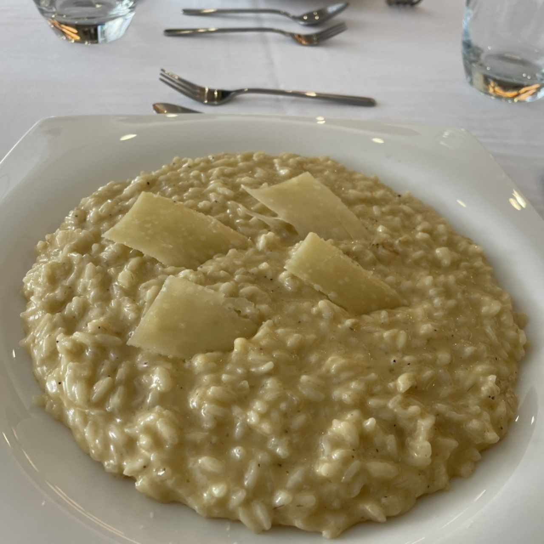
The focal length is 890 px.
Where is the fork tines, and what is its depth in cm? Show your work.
Position in the image: (180, 84)
Edges: (160, 73), (203, 97)
Size in the image = sqrt((203 - 160)^2 + (97 - 73)^2) = 49 px
Actual size ≈ 4.3 cm
Depth = focal length * actual size / size in the image = 890 * 4.3 / 49 = 78.1 cm
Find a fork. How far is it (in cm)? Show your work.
Position in the image: (229, 95)
Edges: (159, 77), (374, 102)
Size in the image = sqrt((374 - 159)^2 + (102 - 77)^2) = 216 px
Actual size ≈ 18.6 cm
Depth = focal length * actual size / size in the image = 890 * 18.6 / 216 = 76.6 cm
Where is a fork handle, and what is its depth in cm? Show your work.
Position in the image: (312, 95)
Edges: (234, 91), (375, 101)
Size in the image = sqrt((375 - 234)^2 + (101 - 91)^2) = 141 px
Actual size ≈ 12.3 cm
Depth = focal length * actual size / size in the image = 890 * 12.3 / 141 = 77.6 cm
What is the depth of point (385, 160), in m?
0.676
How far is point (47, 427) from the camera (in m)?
0.523
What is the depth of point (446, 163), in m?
0.668
